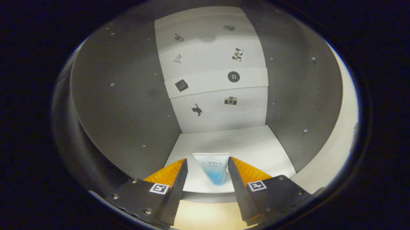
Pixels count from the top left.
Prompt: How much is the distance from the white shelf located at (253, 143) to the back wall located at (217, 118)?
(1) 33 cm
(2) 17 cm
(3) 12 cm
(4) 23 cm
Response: 2

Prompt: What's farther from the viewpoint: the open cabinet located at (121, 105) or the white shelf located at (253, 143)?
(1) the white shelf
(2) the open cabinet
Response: 1

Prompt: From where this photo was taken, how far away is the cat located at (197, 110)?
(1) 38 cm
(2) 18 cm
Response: 1

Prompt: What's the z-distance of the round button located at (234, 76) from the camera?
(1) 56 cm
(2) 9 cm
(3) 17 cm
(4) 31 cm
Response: 4

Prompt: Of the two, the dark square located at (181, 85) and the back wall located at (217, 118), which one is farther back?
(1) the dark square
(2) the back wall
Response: 2

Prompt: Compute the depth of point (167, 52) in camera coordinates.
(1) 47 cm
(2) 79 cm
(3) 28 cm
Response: 3

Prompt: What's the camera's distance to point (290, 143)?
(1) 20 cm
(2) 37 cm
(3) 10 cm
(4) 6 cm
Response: 1

